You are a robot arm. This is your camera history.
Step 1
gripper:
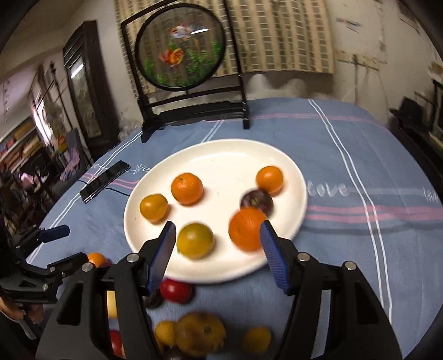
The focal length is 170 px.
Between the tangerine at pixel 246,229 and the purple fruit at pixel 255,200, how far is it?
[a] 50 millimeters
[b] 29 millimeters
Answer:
a
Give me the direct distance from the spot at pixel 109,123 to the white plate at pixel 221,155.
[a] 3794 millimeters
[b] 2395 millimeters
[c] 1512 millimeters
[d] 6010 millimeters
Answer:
c
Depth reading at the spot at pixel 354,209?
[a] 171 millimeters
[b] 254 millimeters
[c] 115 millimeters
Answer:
a
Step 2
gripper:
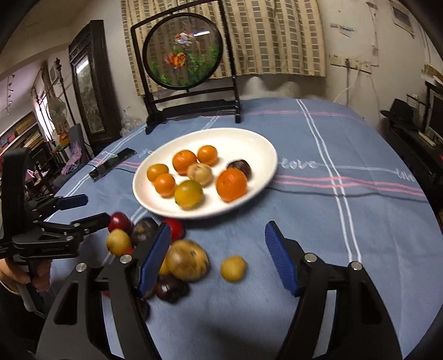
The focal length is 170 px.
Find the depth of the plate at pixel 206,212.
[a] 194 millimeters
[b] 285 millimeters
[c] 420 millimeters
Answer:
a
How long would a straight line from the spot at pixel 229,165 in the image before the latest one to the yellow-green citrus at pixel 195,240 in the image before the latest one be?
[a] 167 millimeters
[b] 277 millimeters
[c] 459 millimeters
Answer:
a
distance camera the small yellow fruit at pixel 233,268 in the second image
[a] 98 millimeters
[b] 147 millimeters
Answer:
b
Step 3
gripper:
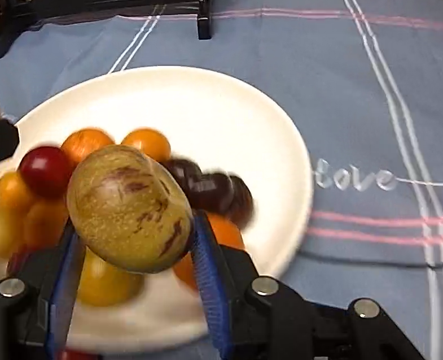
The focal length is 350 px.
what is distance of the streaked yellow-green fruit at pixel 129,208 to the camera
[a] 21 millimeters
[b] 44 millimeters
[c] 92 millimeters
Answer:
c
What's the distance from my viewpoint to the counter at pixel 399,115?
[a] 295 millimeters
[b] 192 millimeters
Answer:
a
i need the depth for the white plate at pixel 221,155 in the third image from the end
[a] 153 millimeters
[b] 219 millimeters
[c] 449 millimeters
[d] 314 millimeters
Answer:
d
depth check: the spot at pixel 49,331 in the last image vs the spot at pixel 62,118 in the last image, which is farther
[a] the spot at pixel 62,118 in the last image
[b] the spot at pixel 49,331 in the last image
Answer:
a
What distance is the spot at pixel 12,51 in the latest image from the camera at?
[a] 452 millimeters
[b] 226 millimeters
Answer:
a
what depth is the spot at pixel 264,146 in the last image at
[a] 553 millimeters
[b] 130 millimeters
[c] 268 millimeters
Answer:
c
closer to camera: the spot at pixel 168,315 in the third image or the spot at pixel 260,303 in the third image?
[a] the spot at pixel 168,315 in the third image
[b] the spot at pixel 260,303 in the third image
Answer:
b
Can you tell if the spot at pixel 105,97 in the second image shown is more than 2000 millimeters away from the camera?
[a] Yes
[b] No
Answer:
b
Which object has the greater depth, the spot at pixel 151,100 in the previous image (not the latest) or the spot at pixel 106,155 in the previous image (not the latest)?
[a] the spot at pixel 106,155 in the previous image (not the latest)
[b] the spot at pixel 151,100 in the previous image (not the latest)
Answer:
b
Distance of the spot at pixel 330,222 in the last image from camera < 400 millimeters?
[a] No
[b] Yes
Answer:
b
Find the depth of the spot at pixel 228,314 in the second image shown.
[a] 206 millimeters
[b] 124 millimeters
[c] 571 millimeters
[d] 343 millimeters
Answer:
b
